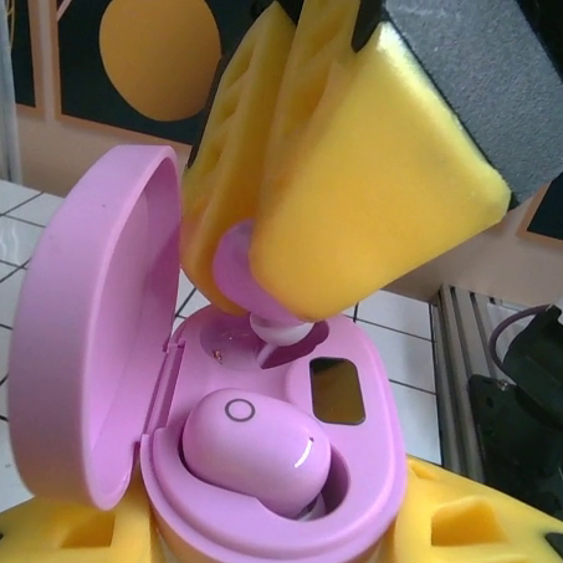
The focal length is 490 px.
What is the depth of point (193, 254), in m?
0.091
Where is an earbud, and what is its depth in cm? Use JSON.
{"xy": [249, 444], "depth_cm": 6.5}
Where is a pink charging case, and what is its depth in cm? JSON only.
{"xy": [77, 361], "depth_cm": 5.3}
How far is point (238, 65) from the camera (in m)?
0.109
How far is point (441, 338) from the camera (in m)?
0.624
